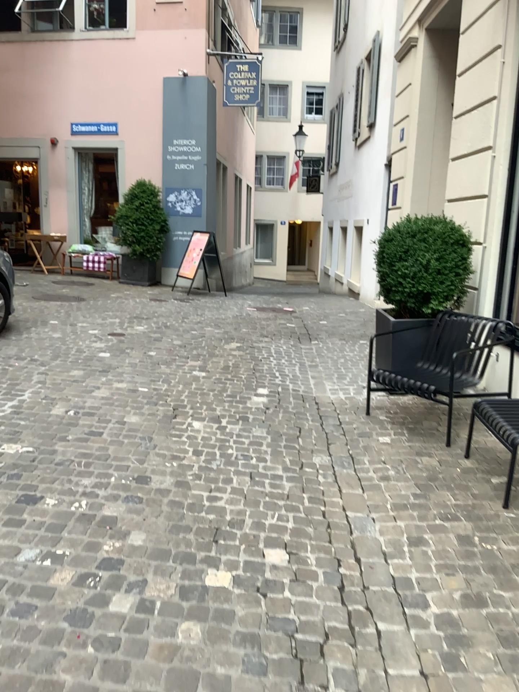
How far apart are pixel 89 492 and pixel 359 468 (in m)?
1.53

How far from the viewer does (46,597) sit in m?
2.10

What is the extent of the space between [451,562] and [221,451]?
4.81ft

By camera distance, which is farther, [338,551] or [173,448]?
[173,448]

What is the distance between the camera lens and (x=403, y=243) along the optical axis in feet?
14.8

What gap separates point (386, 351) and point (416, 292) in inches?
20.3

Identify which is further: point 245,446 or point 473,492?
point 245,446

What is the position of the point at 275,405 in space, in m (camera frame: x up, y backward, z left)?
(-0.50, -4.32, -0.13)

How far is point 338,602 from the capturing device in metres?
2.24

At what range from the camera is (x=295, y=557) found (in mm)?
2514

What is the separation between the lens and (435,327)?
459 centimetres

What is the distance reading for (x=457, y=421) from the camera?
4.02 m

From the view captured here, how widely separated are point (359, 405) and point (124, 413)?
5.81 ft

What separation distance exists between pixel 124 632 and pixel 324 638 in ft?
2.29

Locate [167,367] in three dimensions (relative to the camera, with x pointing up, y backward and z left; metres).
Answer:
(-0.25, -4.94, 0.77)

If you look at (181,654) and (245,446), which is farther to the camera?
(245,446)

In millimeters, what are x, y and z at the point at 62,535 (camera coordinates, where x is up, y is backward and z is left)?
(-838, -2467, 836)

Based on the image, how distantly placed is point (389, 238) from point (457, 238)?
1.69ft

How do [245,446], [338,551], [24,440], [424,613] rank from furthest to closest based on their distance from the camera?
1. [245,446]
2. [24,440]
3. [338,551]
4. [424,613]

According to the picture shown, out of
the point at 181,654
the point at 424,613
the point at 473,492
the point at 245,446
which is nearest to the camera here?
the point at 181,654

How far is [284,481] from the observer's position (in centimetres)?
319

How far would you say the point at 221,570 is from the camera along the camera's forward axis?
2.36 meters

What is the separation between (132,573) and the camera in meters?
2.27
